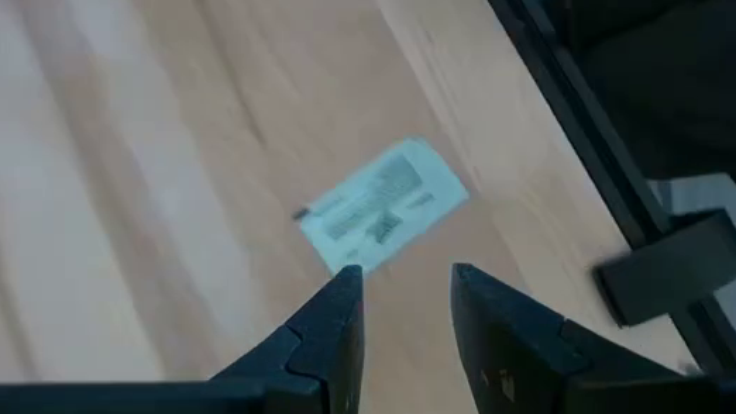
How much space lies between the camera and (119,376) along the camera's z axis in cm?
17.0

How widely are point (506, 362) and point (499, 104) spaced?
13.8 centimetres

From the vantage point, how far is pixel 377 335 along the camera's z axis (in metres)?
0.175

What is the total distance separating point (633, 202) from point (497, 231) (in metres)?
0.060

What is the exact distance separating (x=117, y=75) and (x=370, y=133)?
108 millimetres

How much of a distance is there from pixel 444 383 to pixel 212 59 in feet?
0.527

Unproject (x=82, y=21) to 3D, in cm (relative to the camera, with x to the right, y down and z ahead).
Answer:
(-12.2, -7.9, 19.0)

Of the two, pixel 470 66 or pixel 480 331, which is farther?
pixel 470 66

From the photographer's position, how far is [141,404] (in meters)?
0.035

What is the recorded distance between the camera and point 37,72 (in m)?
0.186

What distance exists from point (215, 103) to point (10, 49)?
0.090 m

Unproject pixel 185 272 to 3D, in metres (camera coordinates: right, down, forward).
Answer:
(-0.071, 0.025, 0.176)

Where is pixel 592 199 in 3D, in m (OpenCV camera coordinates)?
(0.092, -0.003, 0.187)

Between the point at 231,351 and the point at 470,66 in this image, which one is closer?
the point at 231,351

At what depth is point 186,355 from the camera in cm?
17.2

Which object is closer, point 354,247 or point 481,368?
point 481,368

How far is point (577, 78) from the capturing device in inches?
7.61

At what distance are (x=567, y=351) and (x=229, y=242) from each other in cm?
14.1

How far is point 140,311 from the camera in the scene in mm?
173

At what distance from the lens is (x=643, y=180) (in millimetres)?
189

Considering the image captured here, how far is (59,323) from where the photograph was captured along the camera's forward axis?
17.1 centimetres
